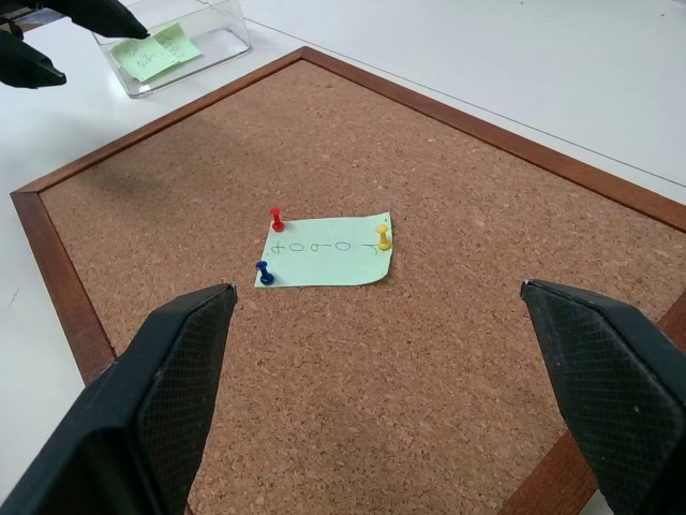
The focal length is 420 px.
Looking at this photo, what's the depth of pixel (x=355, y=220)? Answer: Maybe 253 mm.
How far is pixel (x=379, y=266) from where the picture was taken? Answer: Maybe 227 mm.
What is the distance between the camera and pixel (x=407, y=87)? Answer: Approximately 362 mm.
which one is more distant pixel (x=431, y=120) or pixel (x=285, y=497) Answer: It's pixel (x=431, y=120).
